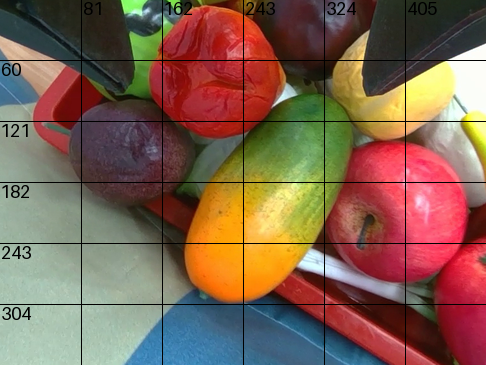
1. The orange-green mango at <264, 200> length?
0.111 meters, roughly.
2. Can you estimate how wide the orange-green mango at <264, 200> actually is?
Just about 0.055 meters.
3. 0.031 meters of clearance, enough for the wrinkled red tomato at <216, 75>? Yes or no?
no
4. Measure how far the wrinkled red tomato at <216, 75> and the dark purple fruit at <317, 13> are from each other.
Roughly 0.090 meters in a straight line.
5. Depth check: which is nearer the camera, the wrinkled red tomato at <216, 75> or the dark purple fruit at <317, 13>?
It's the wrinkled red tomato.
